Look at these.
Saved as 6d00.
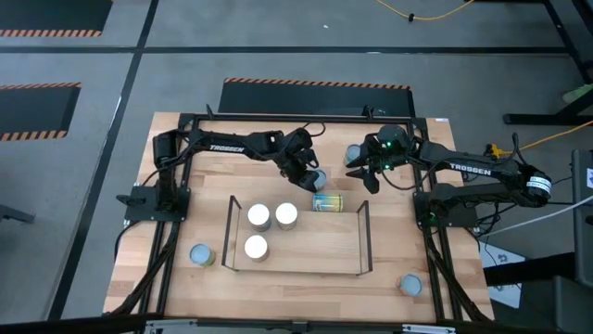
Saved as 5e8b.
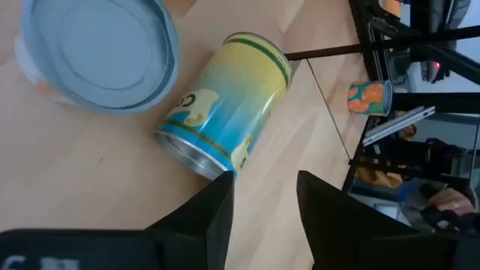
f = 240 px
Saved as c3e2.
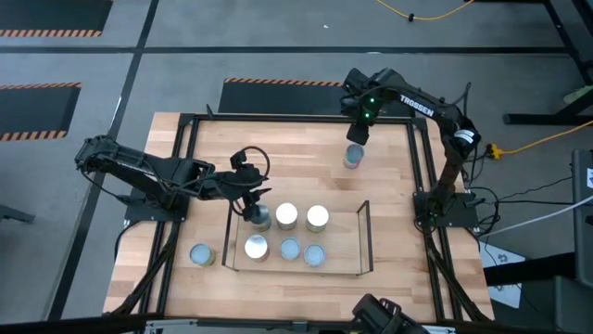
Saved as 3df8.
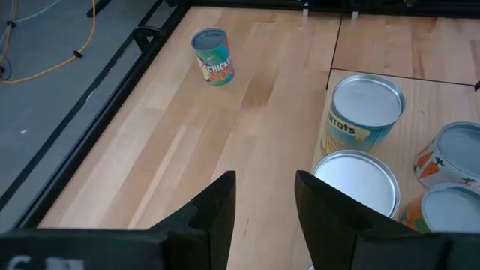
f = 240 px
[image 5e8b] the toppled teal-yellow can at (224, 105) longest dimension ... 11.8 centimetres
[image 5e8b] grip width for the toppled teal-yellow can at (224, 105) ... 5.7 centimetres
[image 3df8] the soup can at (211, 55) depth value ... 42.3 centimetres
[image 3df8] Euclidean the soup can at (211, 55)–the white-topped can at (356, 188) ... 32.5 centimetres
